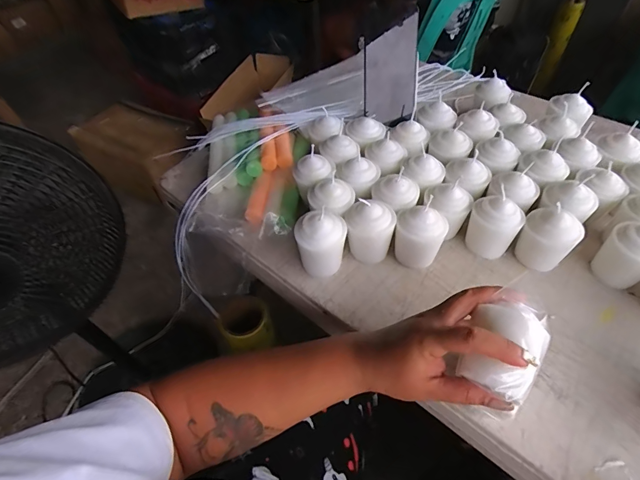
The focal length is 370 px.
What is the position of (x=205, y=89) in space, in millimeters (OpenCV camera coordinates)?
(-486, -637, 1576)

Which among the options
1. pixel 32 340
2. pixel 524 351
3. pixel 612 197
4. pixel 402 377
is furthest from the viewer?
pixel 32 340

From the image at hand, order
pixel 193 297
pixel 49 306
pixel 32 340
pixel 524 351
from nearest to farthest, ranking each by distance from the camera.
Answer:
1. pixel 524 351
2. pixel 49 306
3. pixel 32 340
4. pixel 193 297

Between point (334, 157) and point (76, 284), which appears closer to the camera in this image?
point (334, 157)

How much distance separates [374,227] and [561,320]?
0.226 m

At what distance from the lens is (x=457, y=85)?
0.728 meters

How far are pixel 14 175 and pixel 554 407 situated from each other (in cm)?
70.9

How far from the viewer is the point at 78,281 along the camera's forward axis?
0.658 m

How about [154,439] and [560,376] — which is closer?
[154,439]

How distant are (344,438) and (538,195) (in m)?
0.395

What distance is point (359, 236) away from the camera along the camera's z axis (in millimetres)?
422

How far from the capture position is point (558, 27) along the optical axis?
167.8cm

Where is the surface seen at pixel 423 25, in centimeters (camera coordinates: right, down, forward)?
(33.4, -69.5, 120.4)

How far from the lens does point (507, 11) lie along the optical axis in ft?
6.038

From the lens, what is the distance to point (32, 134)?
1.764 feet

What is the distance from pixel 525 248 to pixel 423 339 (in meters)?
0.219

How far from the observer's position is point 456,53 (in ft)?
4.321

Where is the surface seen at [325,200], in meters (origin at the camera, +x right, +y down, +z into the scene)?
(0.007, -0.047, 0.442)

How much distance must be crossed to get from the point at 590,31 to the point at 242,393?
223.8 cm

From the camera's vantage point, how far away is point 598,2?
166.6 cm

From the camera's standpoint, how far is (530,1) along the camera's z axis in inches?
70.23

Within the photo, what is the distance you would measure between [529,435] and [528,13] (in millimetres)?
2141

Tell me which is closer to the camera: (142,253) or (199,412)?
(199,412)
